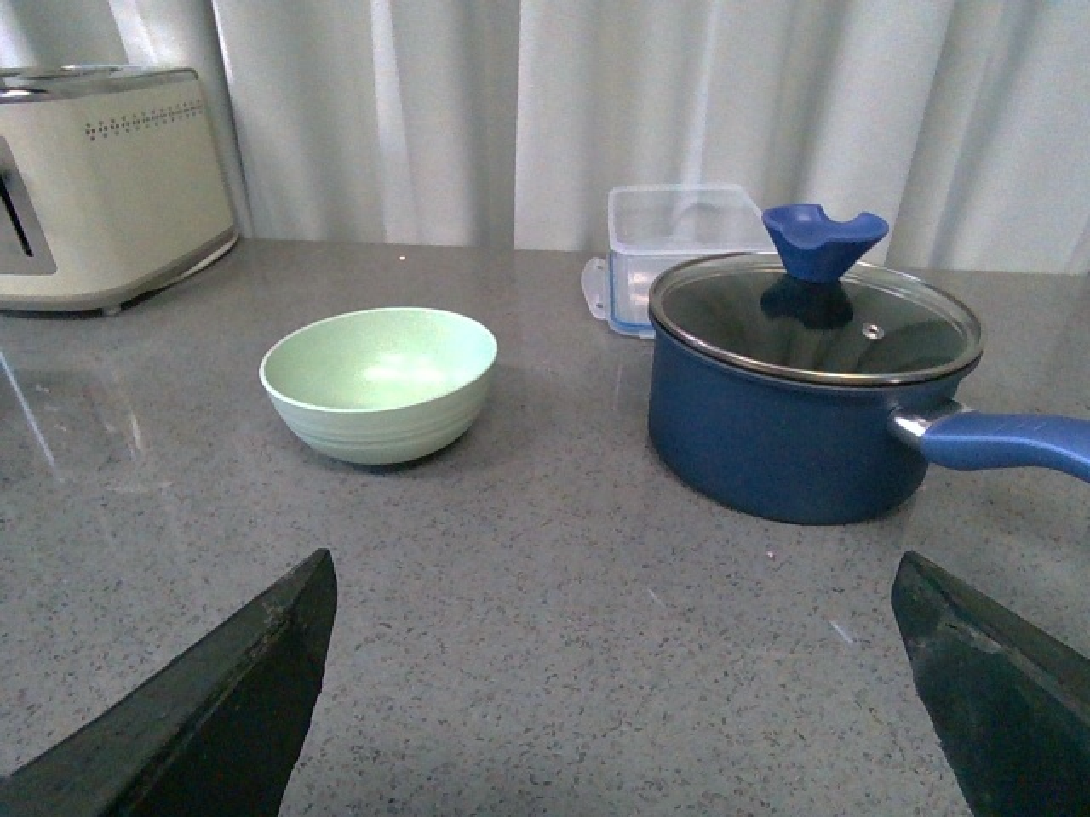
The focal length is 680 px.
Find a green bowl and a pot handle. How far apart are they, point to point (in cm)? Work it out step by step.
Green bowl: pixel (377, 387), depth ≈ 44.2 cm
Pot handle: pixel (959, 438), depth ≈ 27.7 cm
Difference in the image plane ≈ 28.2 cm
Depth difference = 44.2 - 27.7 = 16.5 cm
Distance = sqrt(difference in the image plane^2 + depth difference^2) = sqrt(28.2^2 + 16.5^2) = 32.7 cm
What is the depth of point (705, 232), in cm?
70.8
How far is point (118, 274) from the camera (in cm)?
57.6
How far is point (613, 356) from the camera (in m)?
0.514
